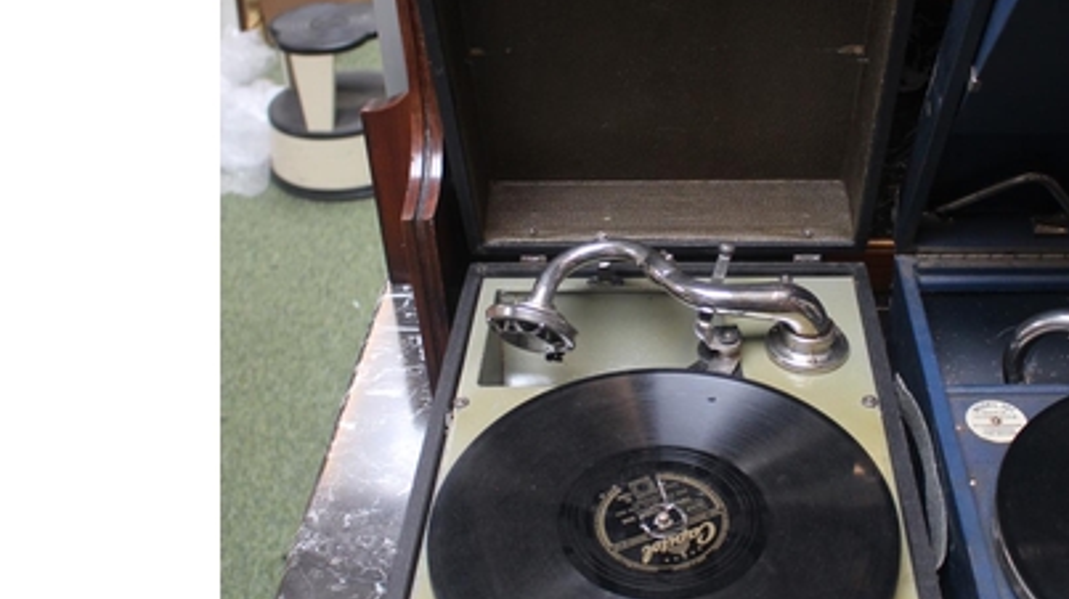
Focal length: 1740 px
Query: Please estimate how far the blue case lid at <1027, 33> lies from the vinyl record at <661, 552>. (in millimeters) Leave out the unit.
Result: 346
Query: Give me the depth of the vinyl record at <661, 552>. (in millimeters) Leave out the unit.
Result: 927
